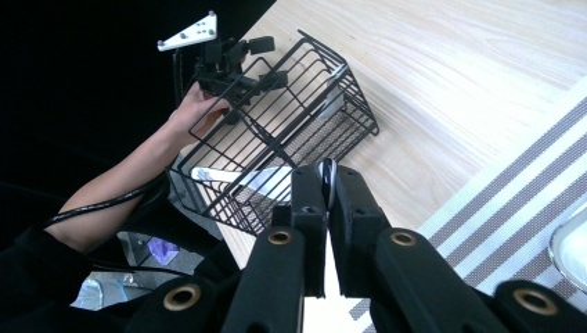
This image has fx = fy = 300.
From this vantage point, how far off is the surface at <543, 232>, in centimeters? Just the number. 26.3
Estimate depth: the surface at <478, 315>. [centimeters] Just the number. 4.6
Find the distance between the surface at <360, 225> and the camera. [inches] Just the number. 2.9
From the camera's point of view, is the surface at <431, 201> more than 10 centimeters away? Yes
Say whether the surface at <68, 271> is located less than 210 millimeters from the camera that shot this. No
